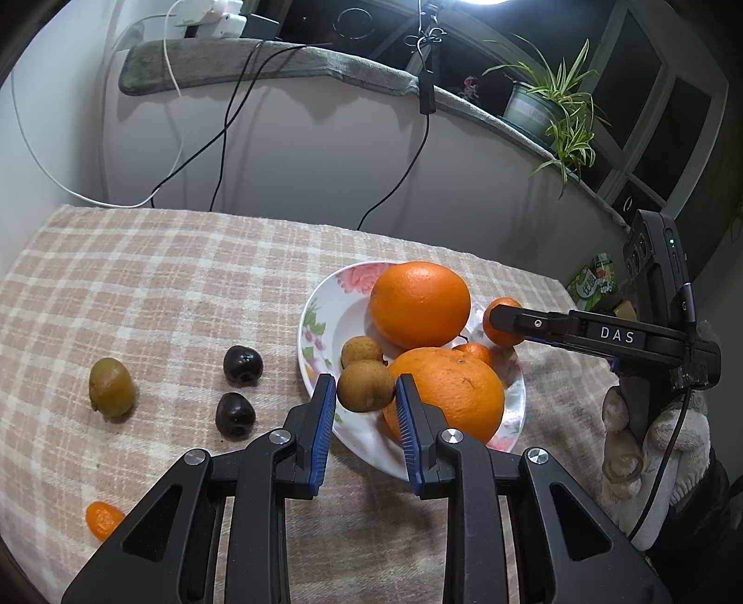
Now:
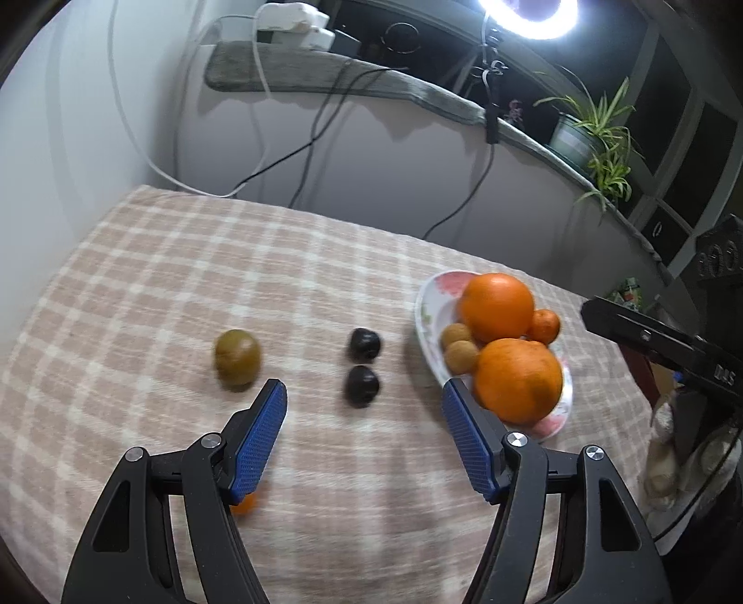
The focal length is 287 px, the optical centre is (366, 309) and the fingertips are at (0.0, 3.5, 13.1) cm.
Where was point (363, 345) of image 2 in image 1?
[236, 367]
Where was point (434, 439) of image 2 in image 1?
[330, 478]
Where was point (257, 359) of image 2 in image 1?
[129, 389]
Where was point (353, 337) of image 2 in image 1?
[228, 357]
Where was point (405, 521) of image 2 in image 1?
[293, 573]
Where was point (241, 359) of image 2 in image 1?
[108, 391]
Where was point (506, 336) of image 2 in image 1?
[428, 342]
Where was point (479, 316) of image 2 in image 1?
[392, 318]
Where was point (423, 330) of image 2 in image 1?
[306, 344]
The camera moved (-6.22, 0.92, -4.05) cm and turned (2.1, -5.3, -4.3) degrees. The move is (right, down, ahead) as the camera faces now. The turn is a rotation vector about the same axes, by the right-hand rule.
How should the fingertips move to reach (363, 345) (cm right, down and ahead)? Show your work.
In image 1: (236, 367)
Lens distortion: too large to triangulate
Depth ~ 19.8 cm
Right of the camera = (x - centre x) * depth / focal length = (363 - 366) * 19.8 / 287 = -0.2 cm
Down from the camera = (y - centre y) * depth / focal length = (345 - 309) * 19.8 / 287 = 2.5 cm
Offset = (right, down, depth) - fingertips = (-0.2, 2.5, 19.8) - (0.0, 3.5, 13.1) = (-0.2, -1.0, 6.7) cm
Between the fingers? no
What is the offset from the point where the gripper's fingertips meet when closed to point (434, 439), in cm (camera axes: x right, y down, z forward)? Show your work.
In image 1: (330, 478)
Lens distortion: too large to triangulate
Depth ~ 18.1 cm
Right of the camera ~ 4.8 cm
Down from the camera ~ 9.1 cm
Offset = (right, down, depth) - fingertips = (4.8, 9.1, 18.1) - (0.0, 3.5, 13.1) = (4.8, 5.6, 5.0) cm
Between the fingers? no
